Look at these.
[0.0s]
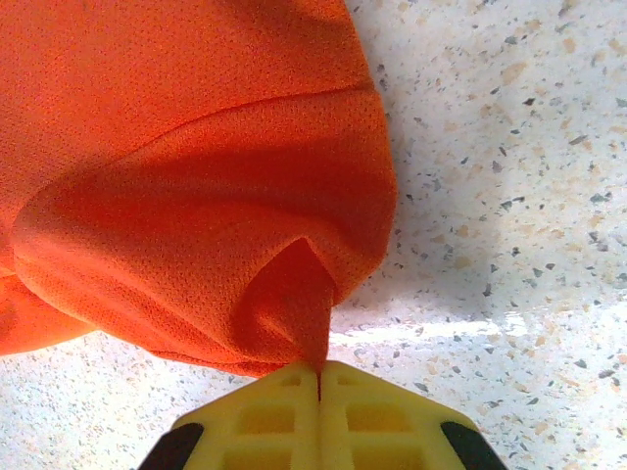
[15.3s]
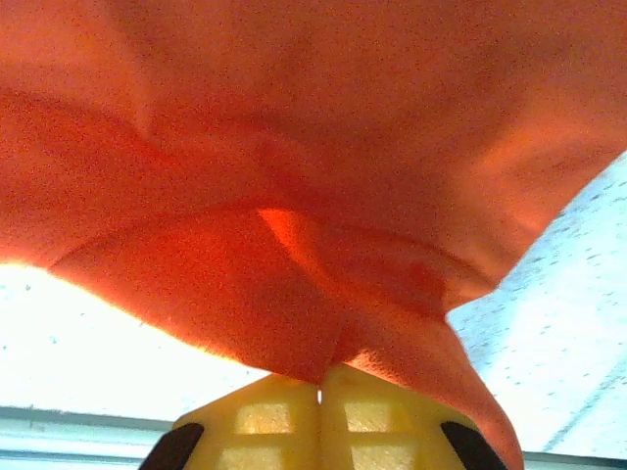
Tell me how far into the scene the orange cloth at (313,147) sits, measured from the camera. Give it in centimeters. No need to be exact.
approx. 14 cm
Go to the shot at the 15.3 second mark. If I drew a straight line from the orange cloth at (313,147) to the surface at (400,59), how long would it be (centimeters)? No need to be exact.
approx. 4 cm
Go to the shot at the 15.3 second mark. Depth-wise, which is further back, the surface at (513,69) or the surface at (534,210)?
the surface at (534,210)
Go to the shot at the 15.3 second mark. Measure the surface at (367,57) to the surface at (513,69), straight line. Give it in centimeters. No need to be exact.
approx. 5 cm
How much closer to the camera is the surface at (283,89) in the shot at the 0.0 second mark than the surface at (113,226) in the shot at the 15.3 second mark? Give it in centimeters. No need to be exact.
3 cm
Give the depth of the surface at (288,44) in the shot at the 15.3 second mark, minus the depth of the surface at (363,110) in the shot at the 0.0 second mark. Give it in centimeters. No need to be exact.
2 cm
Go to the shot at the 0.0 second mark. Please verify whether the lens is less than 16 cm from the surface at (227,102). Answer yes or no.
yes
